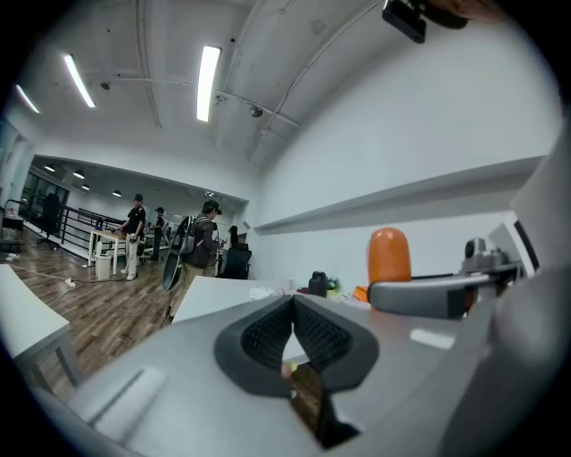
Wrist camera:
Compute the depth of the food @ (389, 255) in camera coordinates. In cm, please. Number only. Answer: 10.5
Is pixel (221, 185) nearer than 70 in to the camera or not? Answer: nope
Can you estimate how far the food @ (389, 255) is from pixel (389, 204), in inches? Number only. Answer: 34.7
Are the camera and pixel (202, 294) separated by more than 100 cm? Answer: nope
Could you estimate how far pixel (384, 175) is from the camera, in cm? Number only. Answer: 66.9
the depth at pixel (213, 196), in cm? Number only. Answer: 436.1
